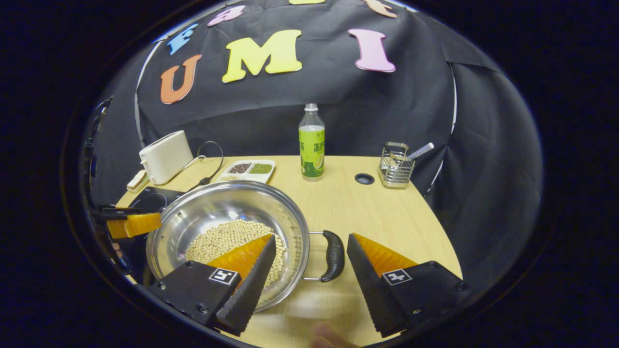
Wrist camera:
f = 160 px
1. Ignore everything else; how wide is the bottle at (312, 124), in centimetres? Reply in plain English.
The bottle at (312, 124) has a width of 5.8 centimetres.
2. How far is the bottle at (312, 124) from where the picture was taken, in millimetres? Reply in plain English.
Measured from the camera, the bottle at (312, 124) is 333 millimetres away.
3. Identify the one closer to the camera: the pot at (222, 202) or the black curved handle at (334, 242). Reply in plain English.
Depth-wise, of the pot at (222, 202) and the black curved handle at (334, 242), the nearer is the black curved handle.
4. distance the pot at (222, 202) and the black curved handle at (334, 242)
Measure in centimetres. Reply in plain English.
The direct distance between the pot at (222, 202) and the black curved handle at (334, 242) works out to 23.2 centimetres.
